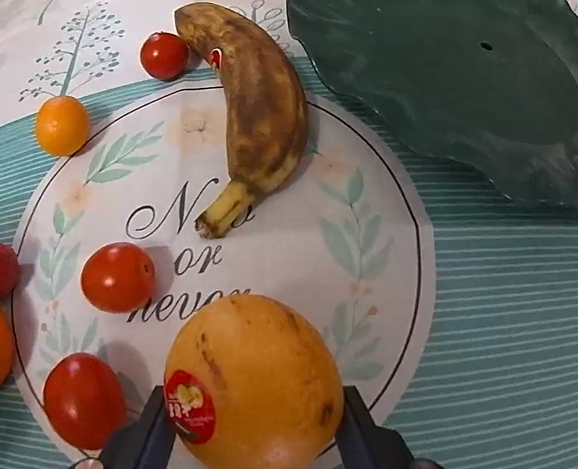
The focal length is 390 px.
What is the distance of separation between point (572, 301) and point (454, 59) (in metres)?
0.14

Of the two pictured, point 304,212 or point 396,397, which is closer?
point 396,397

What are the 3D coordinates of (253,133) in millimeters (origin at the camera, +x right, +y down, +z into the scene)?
(-13, -40, 148)

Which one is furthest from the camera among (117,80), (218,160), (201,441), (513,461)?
(117,80)

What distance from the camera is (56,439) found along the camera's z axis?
0.13m

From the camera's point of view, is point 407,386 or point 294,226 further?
point 294,226

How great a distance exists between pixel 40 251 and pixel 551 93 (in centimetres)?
29.5

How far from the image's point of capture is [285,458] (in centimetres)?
8.4

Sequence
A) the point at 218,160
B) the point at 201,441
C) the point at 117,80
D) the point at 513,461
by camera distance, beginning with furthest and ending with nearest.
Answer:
the point at 117,80, the point at 218,160, the point at 513,461, the point at 201,441

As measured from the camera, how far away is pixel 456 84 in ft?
0.59

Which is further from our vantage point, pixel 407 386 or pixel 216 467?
pixel 407 386

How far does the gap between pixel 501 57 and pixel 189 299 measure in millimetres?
222

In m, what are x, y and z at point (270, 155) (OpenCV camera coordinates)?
(-0.007, -0.031, 0.148)

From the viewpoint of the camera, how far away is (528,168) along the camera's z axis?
0.15m

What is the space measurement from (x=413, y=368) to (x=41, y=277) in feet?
0.56

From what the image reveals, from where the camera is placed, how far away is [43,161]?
0.611ft

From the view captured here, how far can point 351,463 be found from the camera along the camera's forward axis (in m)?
0.09

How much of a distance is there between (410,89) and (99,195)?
160 mm

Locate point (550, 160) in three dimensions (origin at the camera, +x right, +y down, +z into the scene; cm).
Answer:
(13.1, -4.2, 15.8)

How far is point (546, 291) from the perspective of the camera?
14.2cm

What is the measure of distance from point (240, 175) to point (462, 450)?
0.14m

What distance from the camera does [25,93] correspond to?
0.22m

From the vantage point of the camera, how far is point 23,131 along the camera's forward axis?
199 mm
